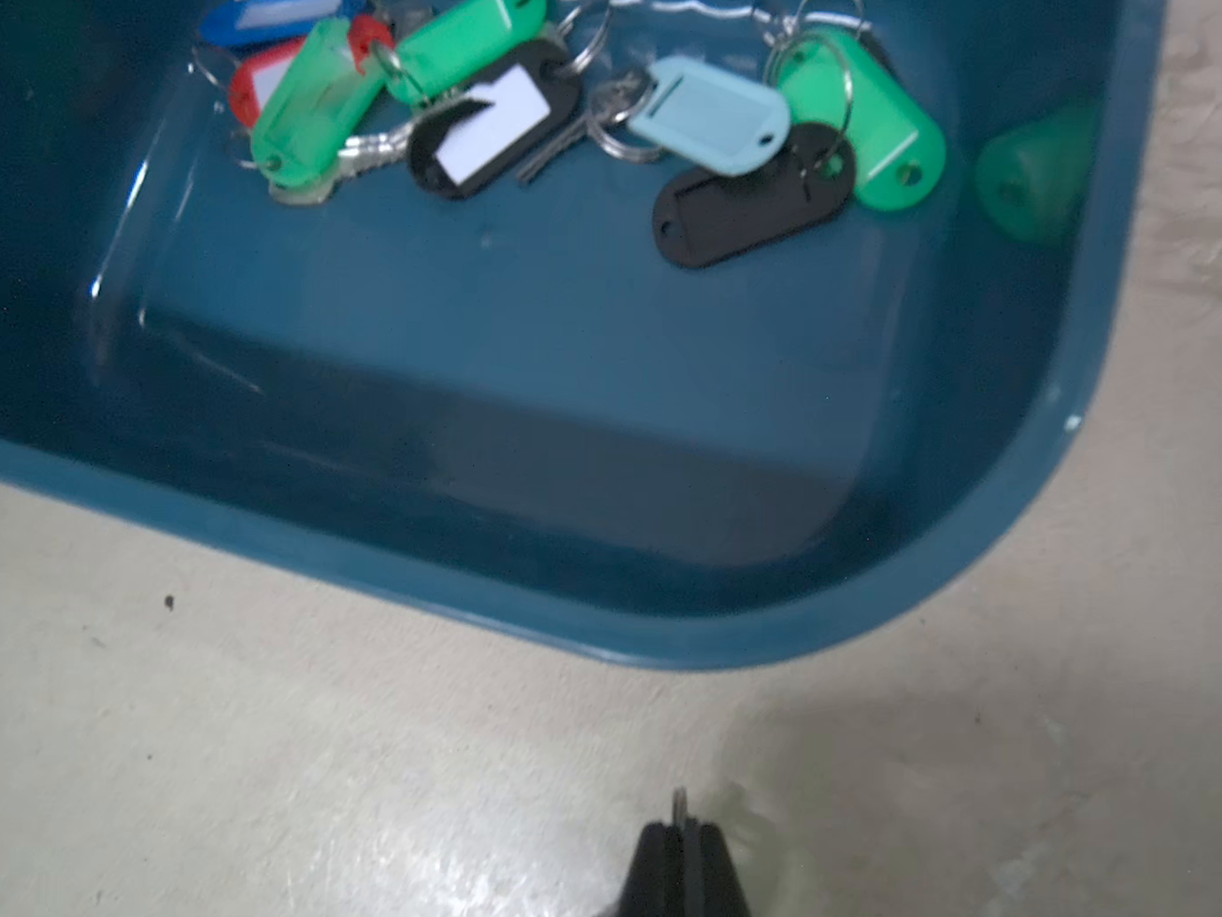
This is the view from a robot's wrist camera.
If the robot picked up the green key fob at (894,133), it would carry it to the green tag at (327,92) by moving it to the left in the frame.
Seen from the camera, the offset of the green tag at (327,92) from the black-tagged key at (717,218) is 0.108 m left, 0.042 m up and 0.020 m forward.
